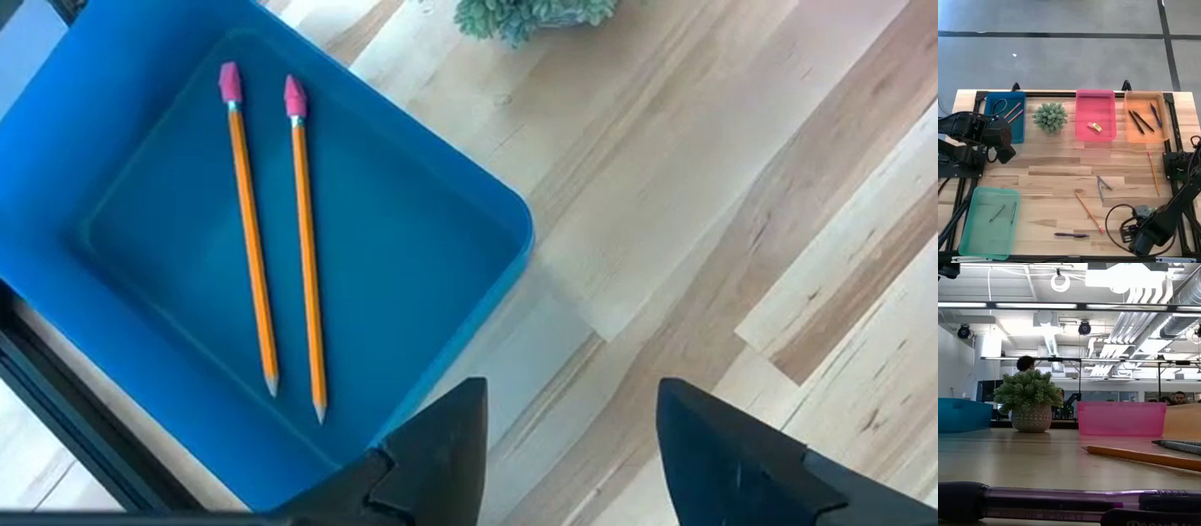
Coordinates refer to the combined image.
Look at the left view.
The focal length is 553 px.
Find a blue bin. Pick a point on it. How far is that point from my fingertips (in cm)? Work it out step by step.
Where the fingertips would meet: pixel (583, 405), depth ≈ 11.0 cm
Blue bin: pixel (419, 255), depth ≈ 31.5 cm
Ahead = object depth - fingertip depth = 31.5 - 11.0 = 20.5 cm
Right of the fingertips ≈ -7.5 cm
Down from the fingertips ≈ -5.0 cm
Total distance = √(ahead² + right² + down²) = √(20.5² + (-7.5)² + (-5.0)²) = 22.4 cm
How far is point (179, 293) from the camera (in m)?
0.333
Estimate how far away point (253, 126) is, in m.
0.332
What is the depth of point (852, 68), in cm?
29.1
